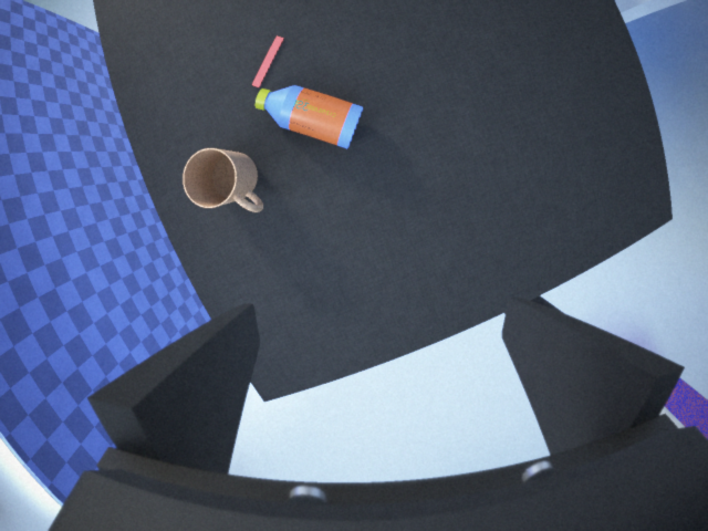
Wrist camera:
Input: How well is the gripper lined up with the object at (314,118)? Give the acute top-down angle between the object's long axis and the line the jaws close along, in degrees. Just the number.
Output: 21
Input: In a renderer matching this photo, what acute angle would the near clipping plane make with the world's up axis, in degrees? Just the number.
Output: 74
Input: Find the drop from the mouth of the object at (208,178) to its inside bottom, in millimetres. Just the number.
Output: 97
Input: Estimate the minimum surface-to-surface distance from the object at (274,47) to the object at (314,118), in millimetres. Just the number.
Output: 26
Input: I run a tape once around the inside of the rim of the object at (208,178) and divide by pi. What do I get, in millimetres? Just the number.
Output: 72
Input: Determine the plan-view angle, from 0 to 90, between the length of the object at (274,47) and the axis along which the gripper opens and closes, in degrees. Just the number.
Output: 65
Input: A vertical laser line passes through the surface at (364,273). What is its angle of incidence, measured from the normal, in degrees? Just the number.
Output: 0
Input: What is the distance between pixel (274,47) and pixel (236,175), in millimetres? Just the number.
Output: 224
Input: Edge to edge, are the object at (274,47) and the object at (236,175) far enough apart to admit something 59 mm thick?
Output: yes
